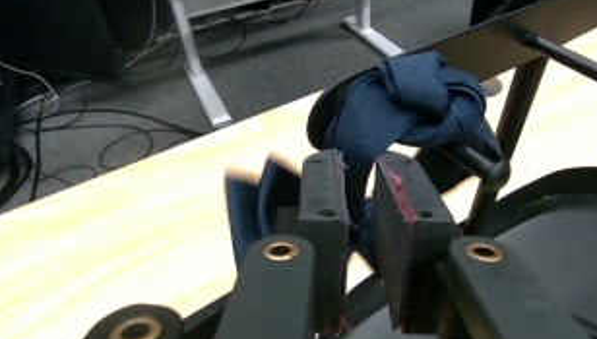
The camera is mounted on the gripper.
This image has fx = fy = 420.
| the dark blue cloth at x=409, y=105 camera depth | 10 cm |
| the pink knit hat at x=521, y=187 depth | pink knit hat not visible |
